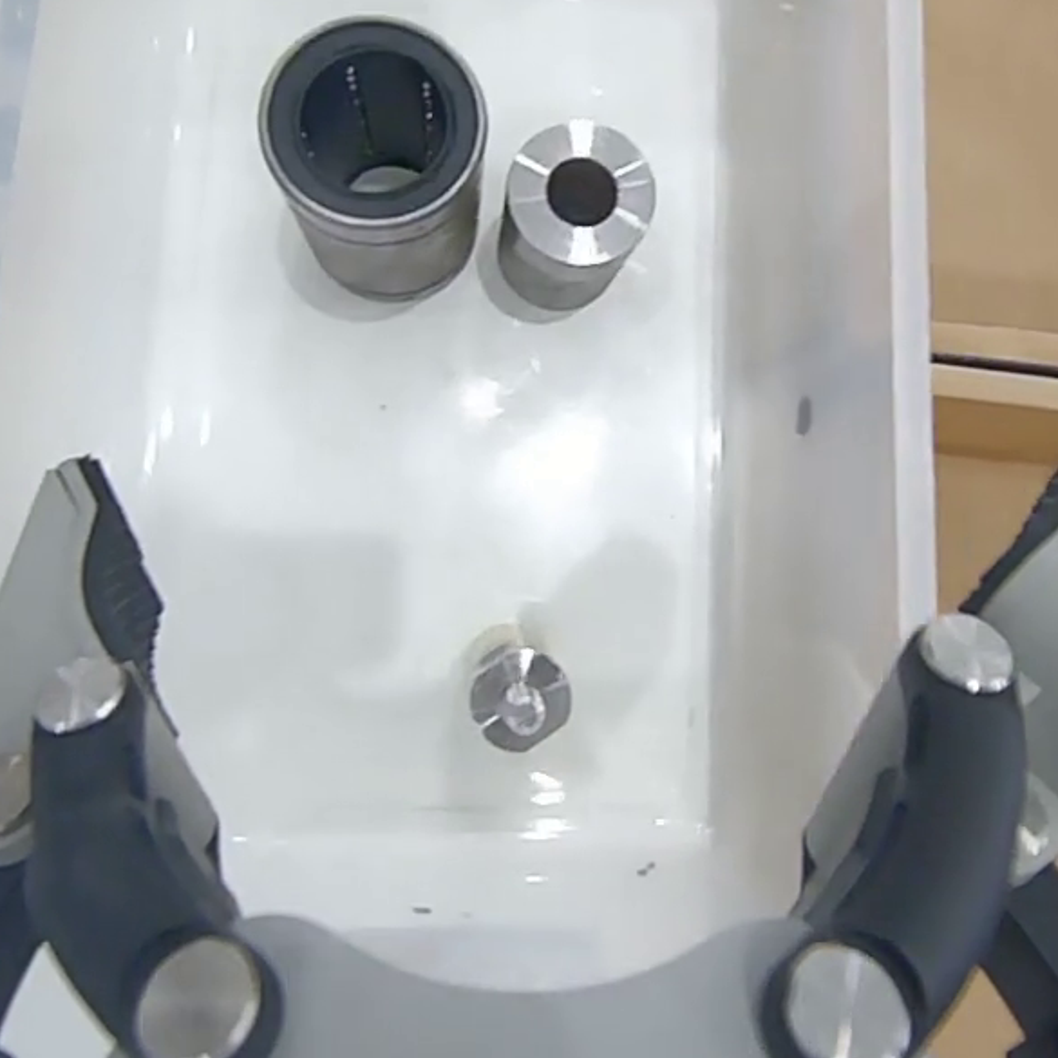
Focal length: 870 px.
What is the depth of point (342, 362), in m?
0.26
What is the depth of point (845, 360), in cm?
19.8
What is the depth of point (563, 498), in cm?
26.3
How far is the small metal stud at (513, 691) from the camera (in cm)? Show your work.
True span ≈ 2.3 cm
Opposite edges: (478, 728), (548, 657)
Apparent span = √((548 − 478)² + (728 − 657)²) = 100 px
Distance from the camera = focal length × true span / apparent span = 870 × 2.3 / 100 = 20.0 cm
